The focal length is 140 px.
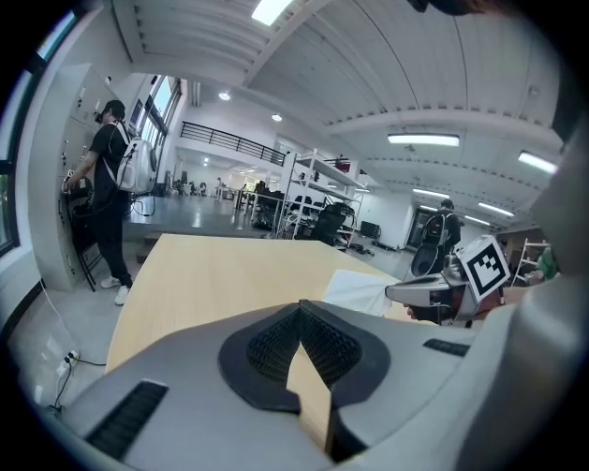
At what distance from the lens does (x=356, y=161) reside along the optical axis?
3.454 meters

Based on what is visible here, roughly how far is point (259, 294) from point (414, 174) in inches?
199.60

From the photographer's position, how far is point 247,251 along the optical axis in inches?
23.21

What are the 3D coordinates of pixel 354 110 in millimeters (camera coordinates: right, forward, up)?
(1013, 1826, 2126)

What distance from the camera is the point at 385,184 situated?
455.8cm

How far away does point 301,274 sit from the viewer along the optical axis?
512 mm

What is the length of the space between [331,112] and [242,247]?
9.461ft

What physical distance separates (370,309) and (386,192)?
247.25 inches

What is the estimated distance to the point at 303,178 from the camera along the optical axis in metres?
2.573

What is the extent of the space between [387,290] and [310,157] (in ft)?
8.118

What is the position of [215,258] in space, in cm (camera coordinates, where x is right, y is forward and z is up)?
(-27.5, 45.6, -8.2)

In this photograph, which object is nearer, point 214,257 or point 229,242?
point 214,257

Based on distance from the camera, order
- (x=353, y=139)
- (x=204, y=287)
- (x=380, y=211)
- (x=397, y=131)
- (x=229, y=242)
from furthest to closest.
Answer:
(x=380, y=211) > (x=353, y=139) > (x=397, y=131) > (x=229, y=242) > (x=204, y=287)

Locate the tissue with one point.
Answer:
(363,290)

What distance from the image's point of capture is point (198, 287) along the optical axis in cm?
30.1

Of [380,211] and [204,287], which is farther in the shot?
[380,211]

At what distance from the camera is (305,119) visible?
2253 millimetres

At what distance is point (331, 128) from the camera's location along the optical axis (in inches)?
98.26
